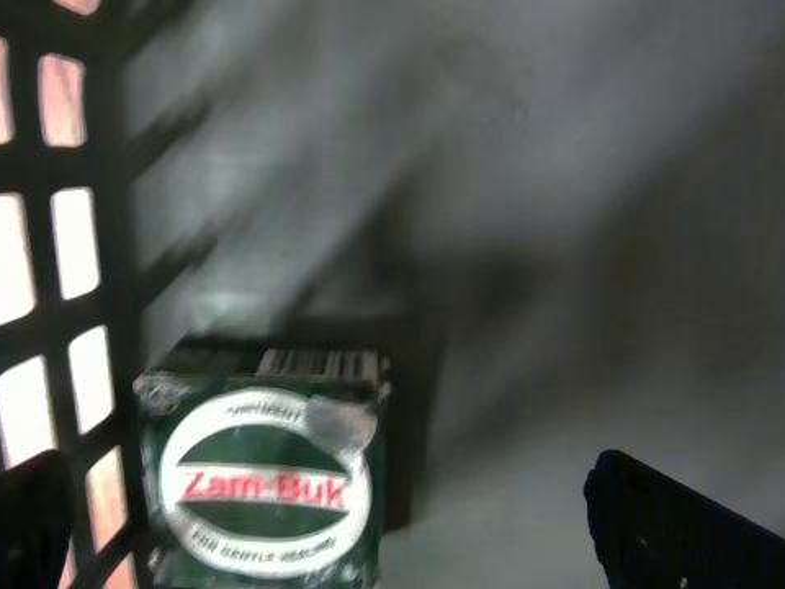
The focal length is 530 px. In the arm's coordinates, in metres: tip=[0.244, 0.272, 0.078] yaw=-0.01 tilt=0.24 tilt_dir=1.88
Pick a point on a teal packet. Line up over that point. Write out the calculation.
Teal packet: pixel (262, 416)
Going straight down, the gripper lands at: (333, 404)
Error right in the image ≈ -0.018 m
Error up in the image ≈ -0.004 m
Image right, in the arm's axes = (cos(yaw), sin(yaw)) = (cos(-0.01), sin(-0.01)) = (1.000, -0.010)
Image up, in the arm's axes = (-sin(yaw), cos(yaw)) = (0.010, 1.000)
Move = error right × image right + error up × image up = -0.018 × (1.000, -0.010) + (-0.004) × (0.010, 1.000) = (-0.018, -0.004) m
Goal = tip + move = (0.244, 0.272) + (-0.018, -0.004) = (0.226, 0.268) m
Length of the move = √((-0.018)² + (-0.004)²) = 0.018 m
Already lined up (within 0.02 m)? 0.018 < 0.02, so yes
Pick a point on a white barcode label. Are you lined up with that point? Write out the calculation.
White barcode label: pixel (283, 362)
Going straight down, the gripper lands at: (333, 404)
Error right in the image ≈ -0.015 m
Error up in the image ≈ 0.005 m
Image right, in the arm's axes = (cos(yaw), sin(yaw)) = (cos(-0.01), sin(-0.01)) = (1.000, -0.010)
Image up, in the arm's axes = (-sin(yaw), cos(yaw)) = (0.010, 1.000)
Move = error right × image right + error up × image up = -0.015 × (1.000, -0.010) + 0.005 × (0.010, 1.000) = (-0.015, 0.005) m
Goal = tip + move = (0.244, 0.272) + (-0.015, 0.005) = (0.229, 0.277) m
Length of the move = √((-0.015)² + 0.005²) = 0.016 m
Lined up (within 0.02 m)? 0.016 < 0.02, so yes
